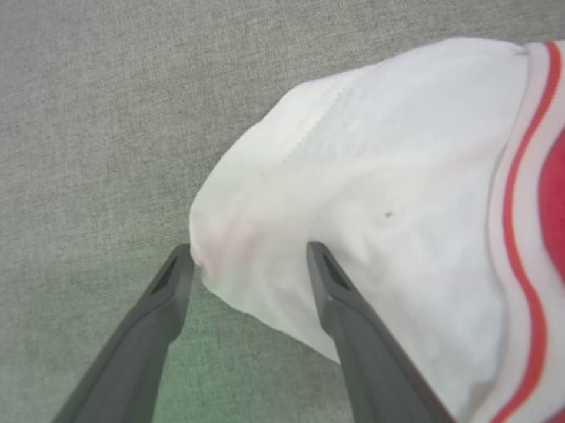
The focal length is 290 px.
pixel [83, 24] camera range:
13.7 cm
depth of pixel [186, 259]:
9.3 cm
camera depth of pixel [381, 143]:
11.3 cm
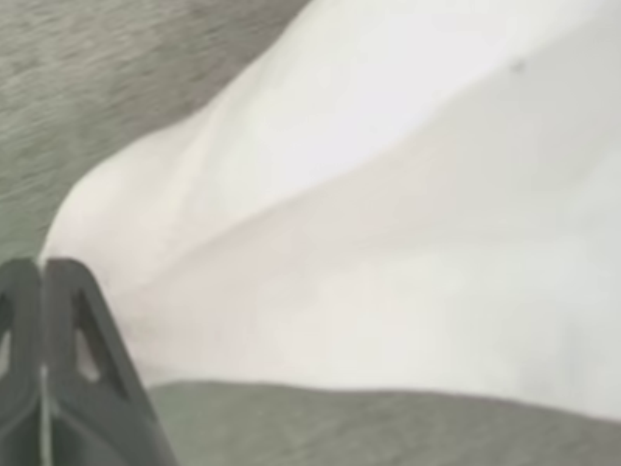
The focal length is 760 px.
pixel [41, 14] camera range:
13.8 cm
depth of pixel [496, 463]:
18.1 cm
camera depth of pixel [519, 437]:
18.2 cm
